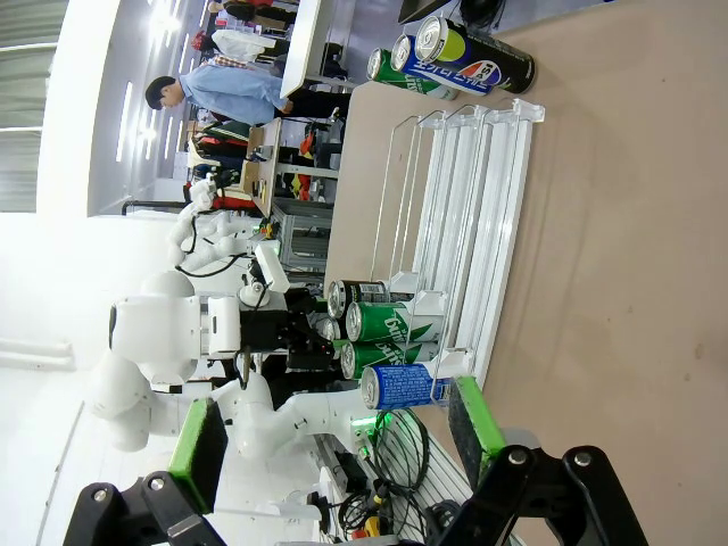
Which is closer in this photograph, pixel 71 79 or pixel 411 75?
pixel 411 75

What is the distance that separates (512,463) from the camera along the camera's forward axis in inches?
3.76

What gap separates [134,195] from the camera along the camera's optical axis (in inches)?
189.52

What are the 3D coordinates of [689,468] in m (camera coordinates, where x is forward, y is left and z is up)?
(0.232, -0.258, -0.149)

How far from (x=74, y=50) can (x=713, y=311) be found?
15.565ft

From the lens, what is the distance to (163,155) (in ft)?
18.71

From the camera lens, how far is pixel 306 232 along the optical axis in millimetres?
2956

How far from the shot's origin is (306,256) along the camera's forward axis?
2766 mm

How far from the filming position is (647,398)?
285 millimetres

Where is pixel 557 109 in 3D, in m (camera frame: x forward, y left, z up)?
(0.391, -0.209, 0.186)

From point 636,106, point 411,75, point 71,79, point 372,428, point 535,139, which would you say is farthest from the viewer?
point 71,79

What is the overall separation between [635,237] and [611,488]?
0.986ft

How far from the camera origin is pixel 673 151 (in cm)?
26.7

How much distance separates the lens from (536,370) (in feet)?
1.36

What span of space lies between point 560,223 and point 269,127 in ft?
8.11

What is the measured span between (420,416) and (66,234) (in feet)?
13.47

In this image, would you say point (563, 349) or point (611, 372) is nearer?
point (611, 372)

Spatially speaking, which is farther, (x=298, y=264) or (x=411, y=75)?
(x=298, y=264)

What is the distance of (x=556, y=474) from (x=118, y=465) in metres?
3.41

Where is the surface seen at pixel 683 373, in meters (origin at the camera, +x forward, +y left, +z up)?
(0.256, -0.253, -0.074)

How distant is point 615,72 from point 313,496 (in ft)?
4.67

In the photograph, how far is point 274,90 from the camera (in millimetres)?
2314

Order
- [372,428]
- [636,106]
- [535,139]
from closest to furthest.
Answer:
[636,106]
[535,139]
[372,428]
